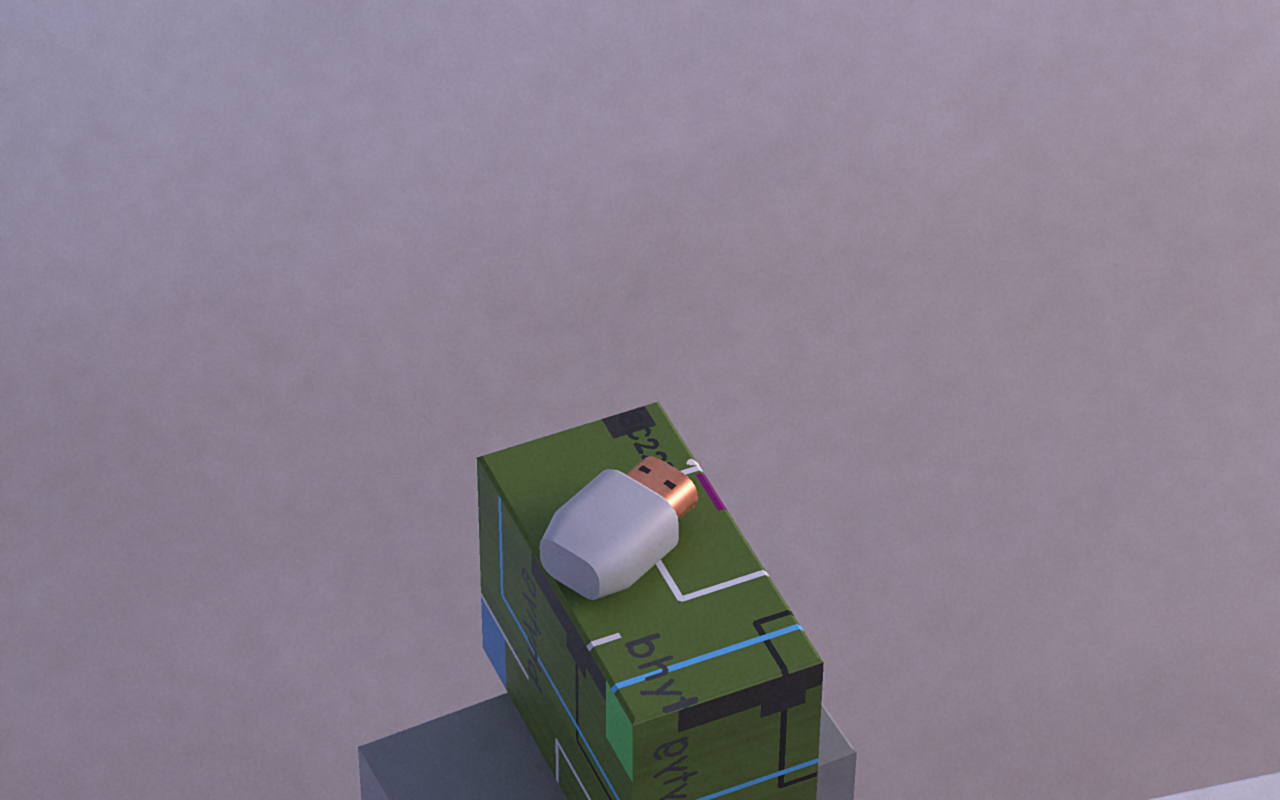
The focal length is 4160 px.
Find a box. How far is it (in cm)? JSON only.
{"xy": [651, 650], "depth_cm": 68.3}
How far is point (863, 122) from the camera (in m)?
1.095
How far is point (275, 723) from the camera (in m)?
1.198
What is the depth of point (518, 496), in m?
0.708
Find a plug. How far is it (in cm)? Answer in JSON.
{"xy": [617, 528], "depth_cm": 68.7}
